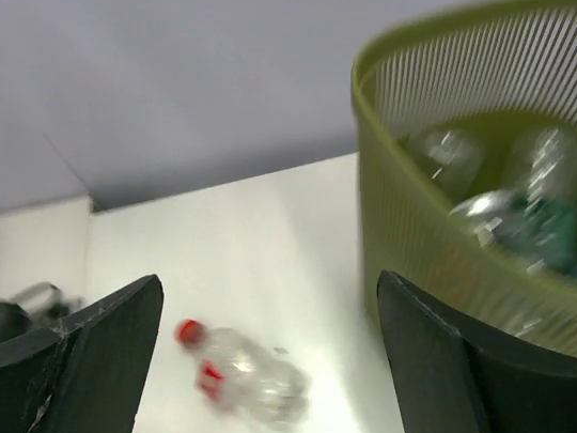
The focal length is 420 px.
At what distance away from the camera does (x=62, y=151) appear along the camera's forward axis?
556mm

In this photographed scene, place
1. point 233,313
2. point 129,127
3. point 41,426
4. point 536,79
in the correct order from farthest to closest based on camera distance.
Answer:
point 129,127, point 233,313, point 536,79, point 41,426

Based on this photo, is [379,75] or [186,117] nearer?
[379,75]

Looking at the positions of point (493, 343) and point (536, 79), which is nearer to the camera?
point (493, 343)

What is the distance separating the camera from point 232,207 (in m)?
0.605

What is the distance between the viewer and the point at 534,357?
2.94 inches

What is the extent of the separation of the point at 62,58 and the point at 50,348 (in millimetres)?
485

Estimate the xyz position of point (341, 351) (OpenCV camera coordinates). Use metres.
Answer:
(0.057, 0.146, 0.453)

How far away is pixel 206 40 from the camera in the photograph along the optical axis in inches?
19.69

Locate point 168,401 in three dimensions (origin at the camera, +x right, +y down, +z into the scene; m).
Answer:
(-0.129, 0.198, 0.443)

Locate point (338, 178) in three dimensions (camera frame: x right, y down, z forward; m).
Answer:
(0.072, -0.055, 0.616)

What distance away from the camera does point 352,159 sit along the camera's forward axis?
0.635 meters

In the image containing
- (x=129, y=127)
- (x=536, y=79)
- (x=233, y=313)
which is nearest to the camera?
(x=536, y=79)

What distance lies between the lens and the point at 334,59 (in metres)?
0.564

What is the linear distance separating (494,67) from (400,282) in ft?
1.024

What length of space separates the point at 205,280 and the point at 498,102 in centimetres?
37.9

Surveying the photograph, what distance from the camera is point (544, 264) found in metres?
0.337

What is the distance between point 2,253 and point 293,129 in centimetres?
46.4

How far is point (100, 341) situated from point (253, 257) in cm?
44.7

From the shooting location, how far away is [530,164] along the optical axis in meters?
0.369

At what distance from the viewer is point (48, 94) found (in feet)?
1.632

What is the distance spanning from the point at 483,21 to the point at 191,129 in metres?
0.382

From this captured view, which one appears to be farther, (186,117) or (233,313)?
(186,117)
